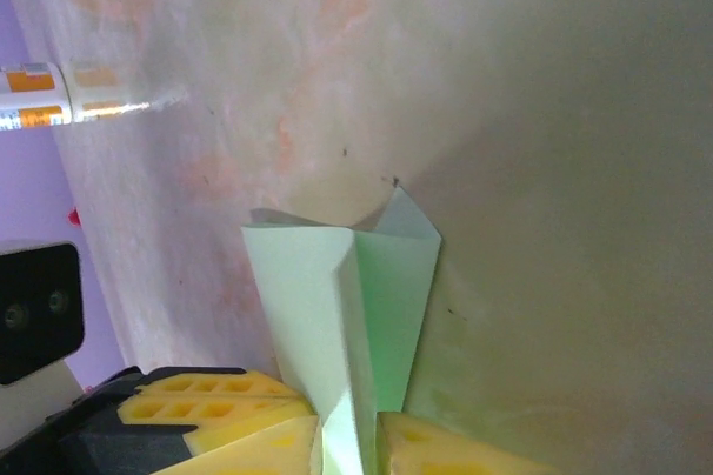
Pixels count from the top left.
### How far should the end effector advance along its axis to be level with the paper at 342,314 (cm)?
2.7 cm.

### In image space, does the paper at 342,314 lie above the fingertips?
Yes.

